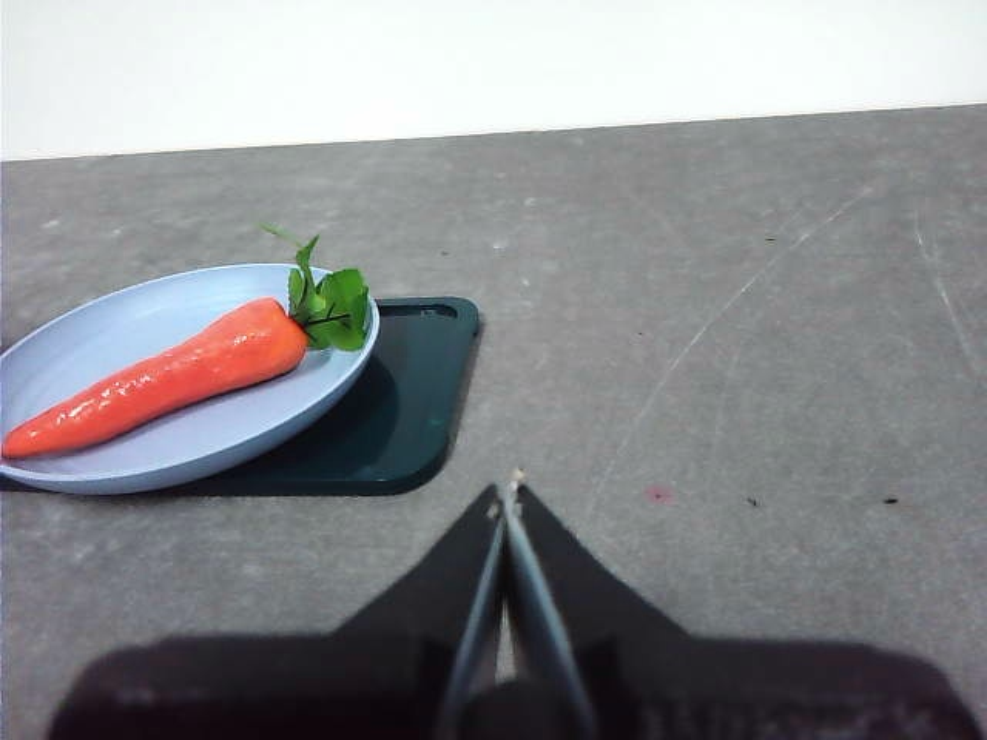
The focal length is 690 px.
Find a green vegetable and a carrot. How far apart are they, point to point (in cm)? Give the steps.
Green vegetable: pixel (330, 307), depth: about 37.0 cm
Carrot: pixel (255, 343), depth: about 34.7 cm
Difference in the image plane: about 3.7 cm
Depth difference = 37.0 - 34.7 = 2.3 cm
Total distance = sqrt(difference in the image plane^2 + depth difference^2) = sqrt(3.7^2 + 2.3^2) = 4.4 cm
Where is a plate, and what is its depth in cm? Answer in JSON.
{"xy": [134, 322], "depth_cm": 41.3}
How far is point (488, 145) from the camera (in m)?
0.710
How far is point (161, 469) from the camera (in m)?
0.288
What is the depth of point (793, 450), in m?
0.305
